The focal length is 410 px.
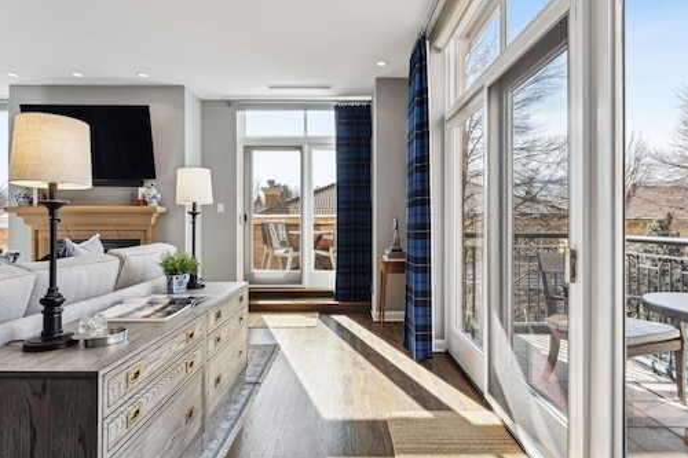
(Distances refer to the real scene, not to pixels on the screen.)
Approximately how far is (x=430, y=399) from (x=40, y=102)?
550cm

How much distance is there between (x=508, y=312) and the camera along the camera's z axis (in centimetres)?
224

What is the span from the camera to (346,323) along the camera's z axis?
4.55 m

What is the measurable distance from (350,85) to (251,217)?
218 centimetres

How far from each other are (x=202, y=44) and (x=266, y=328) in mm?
2845

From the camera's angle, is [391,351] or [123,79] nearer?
[391,351]

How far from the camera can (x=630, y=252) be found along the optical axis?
1.35 m

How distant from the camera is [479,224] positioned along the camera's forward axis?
9.16ft

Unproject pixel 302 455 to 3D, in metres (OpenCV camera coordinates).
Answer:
(-0.20, 1.08, 1.98)

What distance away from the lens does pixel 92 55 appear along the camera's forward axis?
410cm

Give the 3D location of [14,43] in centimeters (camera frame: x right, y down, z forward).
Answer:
(-304, -171, 383)

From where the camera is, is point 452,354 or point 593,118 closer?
point 593,118

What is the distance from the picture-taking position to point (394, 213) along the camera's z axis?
15.2 ft

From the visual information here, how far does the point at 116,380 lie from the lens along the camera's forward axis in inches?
50.2

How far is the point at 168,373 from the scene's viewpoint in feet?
5.43

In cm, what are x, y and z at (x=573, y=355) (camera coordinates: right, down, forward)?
(86, 48, 155)

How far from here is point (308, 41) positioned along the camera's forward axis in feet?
12.1

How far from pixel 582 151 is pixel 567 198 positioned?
0.80 ft

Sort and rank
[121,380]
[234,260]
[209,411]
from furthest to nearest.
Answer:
[234,260] → [209,411] → [121,380]

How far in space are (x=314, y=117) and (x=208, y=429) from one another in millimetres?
4278

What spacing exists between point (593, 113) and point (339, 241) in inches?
157

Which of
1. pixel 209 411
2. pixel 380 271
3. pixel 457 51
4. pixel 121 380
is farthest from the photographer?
pixel 380 271

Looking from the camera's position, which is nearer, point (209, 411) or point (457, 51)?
point (209, 411)
